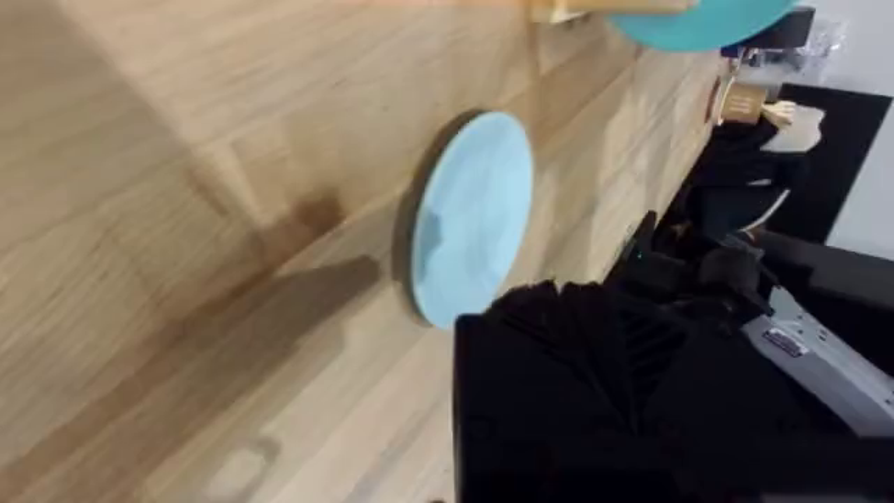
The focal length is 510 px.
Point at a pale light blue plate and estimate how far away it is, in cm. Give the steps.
Position in the image: (472, 217)
Edge pixels: (436, 325), (506, 113)
Size in pixels = sqrt((506 - 436)^2 + (325 - 113)^2) = 223 px
Real size: about 11.2 cm
Distance from the camera = focal length * real size / size in pixels = 510 * 11.2 / 223 = 25.6 cm
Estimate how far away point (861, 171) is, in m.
1.92
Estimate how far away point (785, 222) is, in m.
2.08
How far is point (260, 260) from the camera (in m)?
0.16
